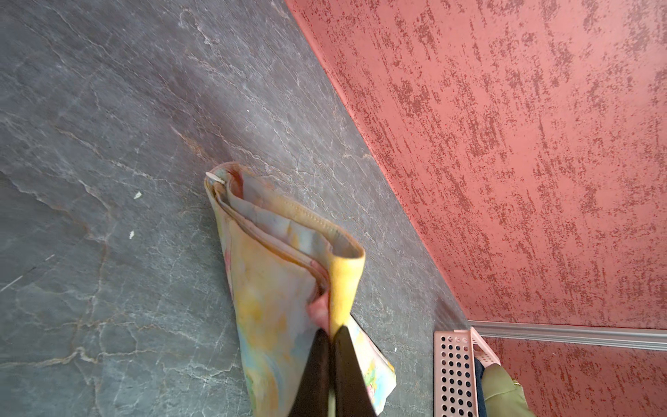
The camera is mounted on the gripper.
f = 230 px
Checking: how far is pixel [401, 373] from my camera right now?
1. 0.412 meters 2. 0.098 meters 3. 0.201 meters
1
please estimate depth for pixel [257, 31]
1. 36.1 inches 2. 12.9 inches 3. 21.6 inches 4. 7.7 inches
2
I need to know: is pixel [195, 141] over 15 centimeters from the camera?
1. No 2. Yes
2
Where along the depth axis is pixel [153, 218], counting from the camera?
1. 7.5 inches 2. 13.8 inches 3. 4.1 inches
1
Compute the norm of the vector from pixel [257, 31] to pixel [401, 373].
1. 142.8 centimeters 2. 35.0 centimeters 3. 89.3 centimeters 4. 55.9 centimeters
4
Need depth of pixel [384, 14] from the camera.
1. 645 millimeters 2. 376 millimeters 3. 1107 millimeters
2
